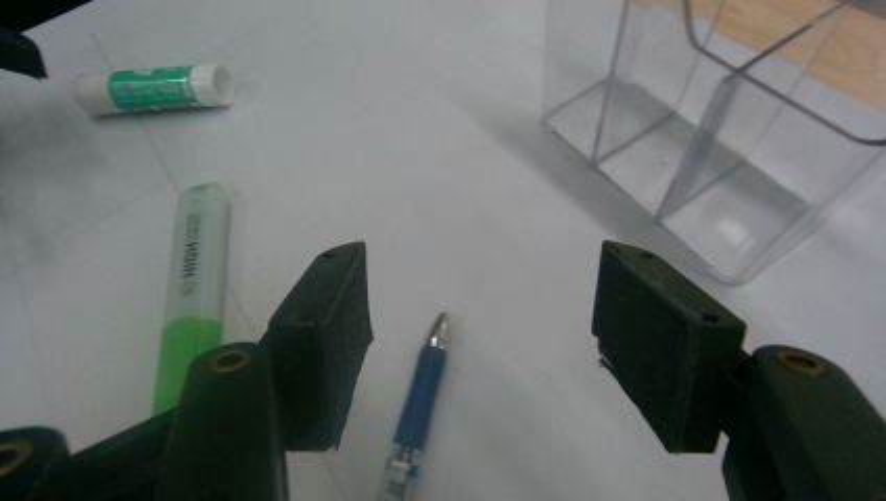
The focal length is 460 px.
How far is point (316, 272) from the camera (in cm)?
8.7
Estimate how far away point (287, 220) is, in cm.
23.7
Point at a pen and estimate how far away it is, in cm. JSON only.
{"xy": [402, 468], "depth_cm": 16.5}
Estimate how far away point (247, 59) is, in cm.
31.0
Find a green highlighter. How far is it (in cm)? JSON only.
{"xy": [195, 291], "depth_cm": 20.7}
